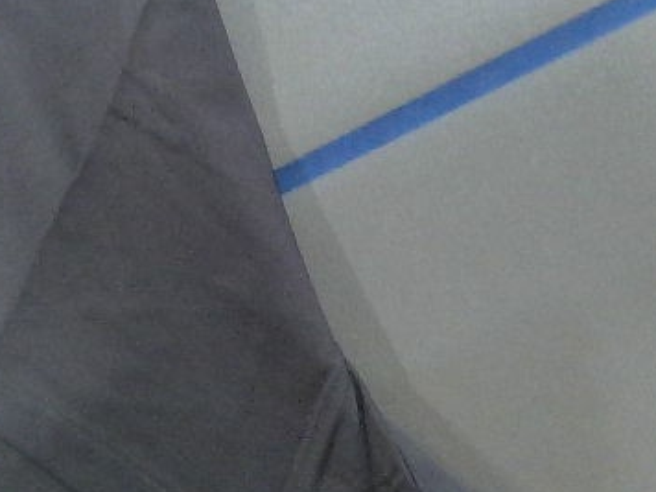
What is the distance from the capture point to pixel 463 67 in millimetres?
302

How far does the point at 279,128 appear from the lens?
1.034 feet

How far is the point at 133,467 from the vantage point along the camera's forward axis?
324mm

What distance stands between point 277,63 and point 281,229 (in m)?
0.062

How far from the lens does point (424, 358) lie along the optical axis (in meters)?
0.303

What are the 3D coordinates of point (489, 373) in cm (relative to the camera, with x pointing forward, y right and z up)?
(29.9, 5.5, -4.4)

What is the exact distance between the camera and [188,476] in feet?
1.045

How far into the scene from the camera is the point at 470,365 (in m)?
0.300

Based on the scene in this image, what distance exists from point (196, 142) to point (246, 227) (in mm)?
37

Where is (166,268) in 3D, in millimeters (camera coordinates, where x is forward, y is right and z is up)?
(320, -61, -8)

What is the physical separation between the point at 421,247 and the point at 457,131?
43mm

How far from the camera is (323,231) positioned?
311 millimetres

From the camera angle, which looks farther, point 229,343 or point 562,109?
point 229,343

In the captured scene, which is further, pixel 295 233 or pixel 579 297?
pixel 295 233

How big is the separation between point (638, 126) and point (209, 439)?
187mm

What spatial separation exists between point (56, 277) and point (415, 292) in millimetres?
142

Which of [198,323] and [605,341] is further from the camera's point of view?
[198,323]

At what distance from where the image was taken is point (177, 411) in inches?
12.60

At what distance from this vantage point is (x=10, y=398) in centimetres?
33.7

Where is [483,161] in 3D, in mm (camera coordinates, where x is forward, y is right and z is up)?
(300, 54, 29)

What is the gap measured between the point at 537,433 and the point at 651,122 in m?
0.111
